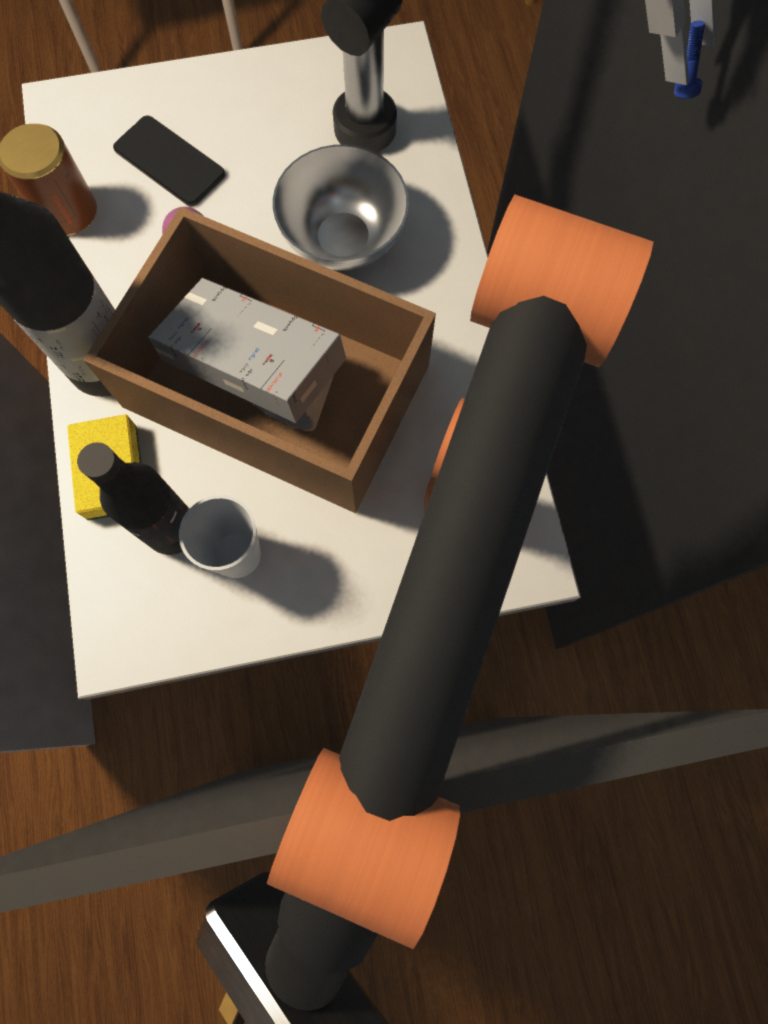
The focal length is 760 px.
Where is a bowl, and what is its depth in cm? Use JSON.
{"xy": [341, 206], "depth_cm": 94.7}
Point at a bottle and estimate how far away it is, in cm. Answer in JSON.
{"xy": [135, 497], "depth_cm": 67.8}
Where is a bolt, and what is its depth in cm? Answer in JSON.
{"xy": [692, 62], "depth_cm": 65.9}
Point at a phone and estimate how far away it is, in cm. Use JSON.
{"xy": [169, 160], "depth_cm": 96.2}
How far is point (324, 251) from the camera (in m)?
0.93
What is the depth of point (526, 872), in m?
1.56
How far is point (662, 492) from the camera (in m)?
0.98
